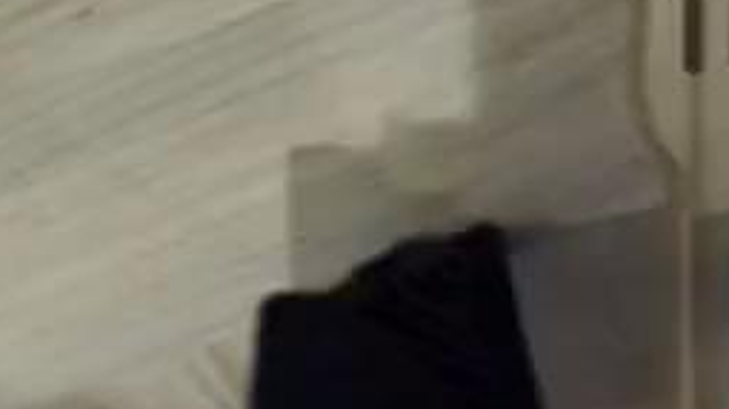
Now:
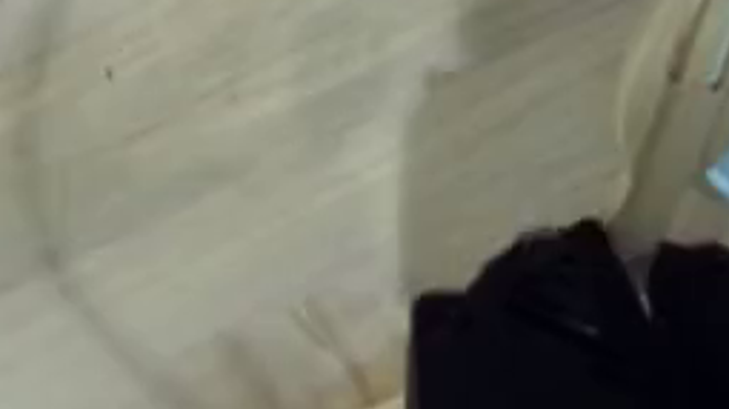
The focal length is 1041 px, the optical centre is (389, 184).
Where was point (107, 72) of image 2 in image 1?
out of view
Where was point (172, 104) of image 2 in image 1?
out of view
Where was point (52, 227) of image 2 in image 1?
out of view
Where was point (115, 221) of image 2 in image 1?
out of view
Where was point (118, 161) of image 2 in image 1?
out of view
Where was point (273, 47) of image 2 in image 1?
out of view
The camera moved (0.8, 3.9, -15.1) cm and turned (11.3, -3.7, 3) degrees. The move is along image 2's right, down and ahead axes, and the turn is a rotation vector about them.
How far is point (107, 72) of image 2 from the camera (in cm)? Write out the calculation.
Match in image 1: out of view, so can't triangulate
Estimated depth ≈ 34.7 cm
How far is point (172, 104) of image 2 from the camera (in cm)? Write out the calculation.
Match in image 1: out of view, so can't triangulate
Estimated depth ≈ 34.8 cm
